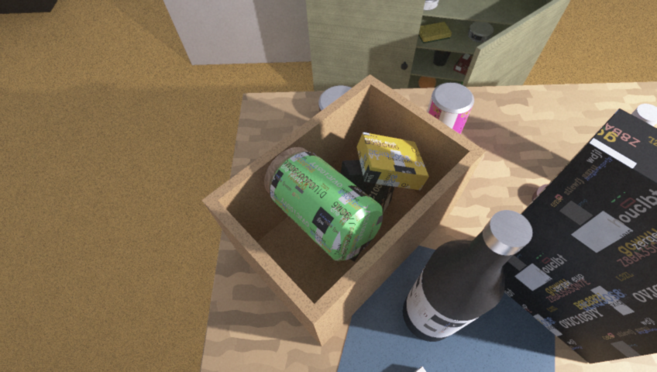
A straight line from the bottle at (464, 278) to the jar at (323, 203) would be 16.1 cm long.
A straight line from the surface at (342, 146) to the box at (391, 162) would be 14.0 cm long.
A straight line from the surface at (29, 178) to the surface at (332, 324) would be 176.4 cm long.
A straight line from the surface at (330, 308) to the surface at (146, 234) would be 129.8 cm long.
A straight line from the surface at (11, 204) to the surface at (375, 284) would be 174.8 cm long.
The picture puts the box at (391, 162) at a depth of 47.6 cm.
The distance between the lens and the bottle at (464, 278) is 33.0 cm.
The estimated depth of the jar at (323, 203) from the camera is 40.4 cm.
